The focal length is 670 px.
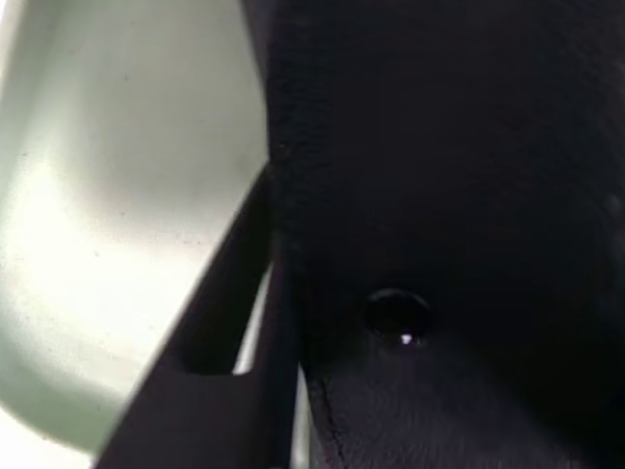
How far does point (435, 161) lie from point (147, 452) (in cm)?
4.8

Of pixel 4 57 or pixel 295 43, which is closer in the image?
pixel 295 43

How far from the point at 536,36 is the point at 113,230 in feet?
0.305

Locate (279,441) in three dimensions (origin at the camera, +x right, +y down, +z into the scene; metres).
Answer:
(-0.004, 0.025, 0.086)

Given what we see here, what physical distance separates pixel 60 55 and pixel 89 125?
13mm

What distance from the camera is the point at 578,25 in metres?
0.072

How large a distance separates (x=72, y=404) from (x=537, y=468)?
4.02 inches

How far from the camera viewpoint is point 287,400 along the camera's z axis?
0.091m

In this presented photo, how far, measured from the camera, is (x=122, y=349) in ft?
0.495

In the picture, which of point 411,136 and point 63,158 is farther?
point 63,158

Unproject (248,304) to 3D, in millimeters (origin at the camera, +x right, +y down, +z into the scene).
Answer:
(-9, 10, 103)

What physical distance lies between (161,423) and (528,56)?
61 mm

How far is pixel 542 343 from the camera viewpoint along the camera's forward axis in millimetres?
90

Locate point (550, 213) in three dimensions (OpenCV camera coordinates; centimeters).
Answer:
(3.0, -0.3, 8.2)

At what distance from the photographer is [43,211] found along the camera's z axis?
137mm

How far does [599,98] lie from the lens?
0.075m

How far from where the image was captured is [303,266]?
0.097 meters

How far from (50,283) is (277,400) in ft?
0.247

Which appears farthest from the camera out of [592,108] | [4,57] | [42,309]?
[42,309]

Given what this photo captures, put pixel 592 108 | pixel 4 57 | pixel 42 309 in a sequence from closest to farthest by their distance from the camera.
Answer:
pixel 592 108 → pixel 4 57 → pixel 42 309

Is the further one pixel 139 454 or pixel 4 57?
pixel 4 57

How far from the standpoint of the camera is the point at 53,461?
0.563 ft

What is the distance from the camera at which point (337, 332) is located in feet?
0.328
